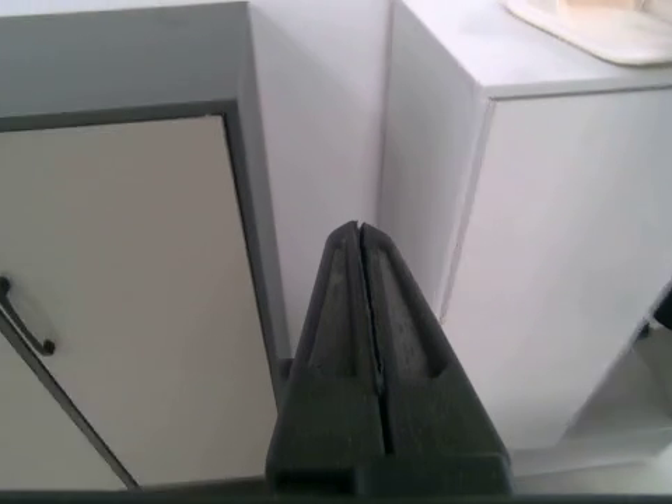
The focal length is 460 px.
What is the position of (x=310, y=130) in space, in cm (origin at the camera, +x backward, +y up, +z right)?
(-61.4, 16.3, -3.5)

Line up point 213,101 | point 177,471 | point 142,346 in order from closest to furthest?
point 213,101
point 142,346
point 177,471

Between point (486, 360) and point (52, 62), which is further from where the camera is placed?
point (486, 360)

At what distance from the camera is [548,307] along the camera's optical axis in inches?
18.61

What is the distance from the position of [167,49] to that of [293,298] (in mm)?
510

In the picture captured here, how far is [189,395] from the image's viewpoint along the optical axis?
517 mm

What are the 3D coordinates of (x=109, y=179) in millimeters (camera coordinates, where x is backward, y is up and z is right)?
(-333, 53, -168)

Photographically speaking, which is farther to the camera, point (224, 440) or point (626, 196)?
point (224, 440)

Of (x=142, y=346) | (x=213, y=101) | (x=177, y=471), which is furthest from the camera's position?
(x=177, y=471)

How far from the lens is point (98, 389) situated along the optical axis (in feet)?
1.612

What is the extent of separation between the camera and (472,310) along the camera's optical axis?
0.462 m

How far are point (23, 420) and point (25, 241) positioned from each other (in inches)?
11.05

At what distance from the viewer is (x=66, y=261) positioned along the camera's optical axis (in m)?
0.375

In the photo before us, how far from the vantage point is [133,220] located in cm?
35.8

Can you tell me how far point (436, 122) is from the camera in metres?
0.413

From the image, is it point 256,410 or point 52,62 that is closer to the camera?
point 52,62

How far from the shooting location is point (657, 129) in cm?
34.8

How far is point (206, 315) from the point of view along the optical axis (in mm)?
438

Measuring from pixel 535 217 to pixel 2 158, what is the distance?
16.27 inches

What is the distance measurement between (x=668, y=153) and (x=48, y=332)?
22.15 inches

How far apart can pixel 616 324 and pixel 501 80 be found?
0.337 m

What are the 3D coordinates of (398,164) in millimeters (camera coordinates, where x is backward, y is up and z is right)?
(-565, 107, 77)

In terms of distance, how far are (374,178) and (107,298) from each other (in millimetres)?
404
